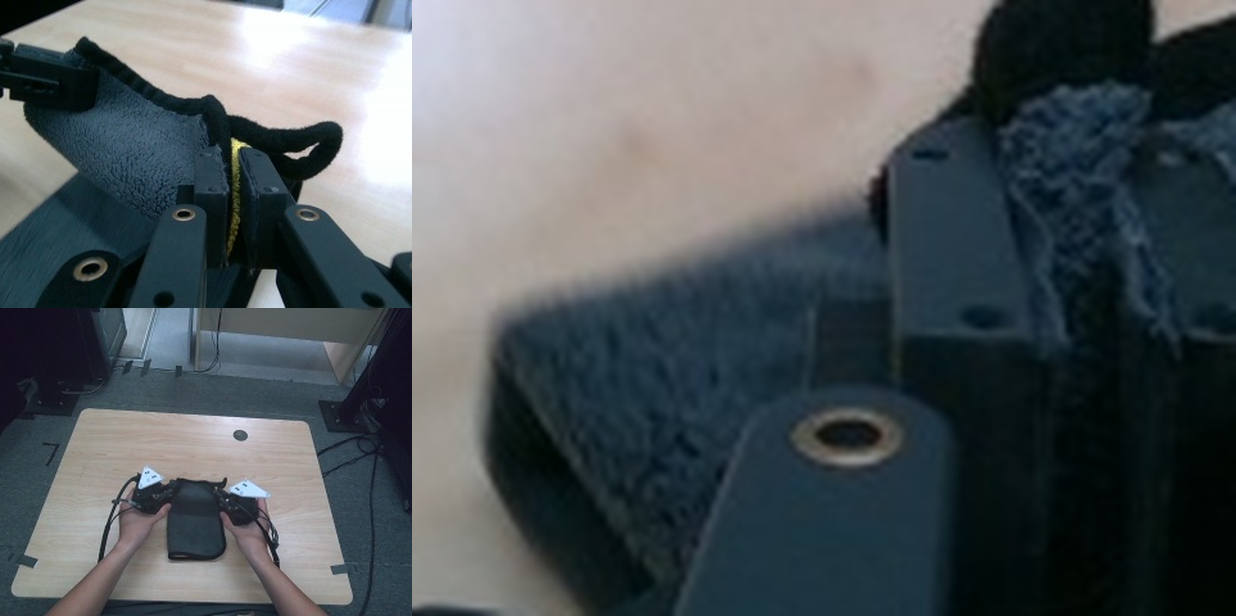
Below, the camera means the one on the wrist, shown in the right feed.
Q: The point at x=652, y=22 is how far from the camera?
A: 23.2 centimetres.
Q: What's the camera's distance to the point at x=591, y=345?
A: 15.2 centimetres.
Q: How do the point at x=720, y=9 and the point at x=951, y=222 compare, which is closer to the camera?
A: The point at x=951, y=222.
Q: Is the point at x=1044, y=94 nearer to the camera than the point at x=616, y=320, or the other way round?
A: The point at x=1044, y=94.
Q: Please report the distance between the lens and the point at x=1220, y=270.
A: 8.4 centimetres.
